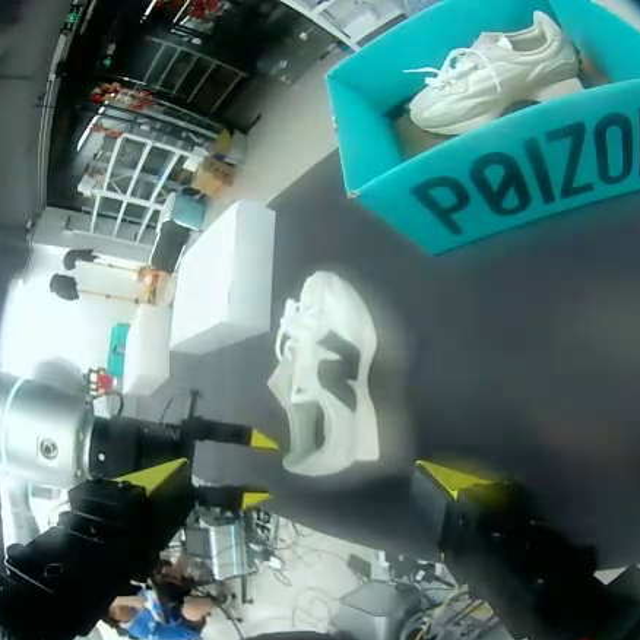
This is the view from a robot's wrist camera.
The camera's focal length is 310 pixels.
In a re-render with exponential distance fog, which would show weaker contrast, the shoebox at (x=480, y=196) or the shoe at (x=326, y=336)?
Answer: The shoe.
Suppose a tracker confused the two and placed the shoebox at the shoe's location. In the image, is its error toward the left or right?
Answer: Left.
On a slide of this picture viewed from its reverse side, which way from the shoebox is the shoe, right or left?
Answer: Right.
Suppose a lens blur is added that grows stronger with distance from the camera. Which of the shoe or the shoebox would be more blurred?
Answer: The shoe.
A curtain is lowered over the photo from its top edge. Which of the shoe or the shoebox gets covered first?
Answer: The shoebox.
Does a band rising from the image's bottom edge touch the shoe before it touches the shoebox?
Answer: Yes.
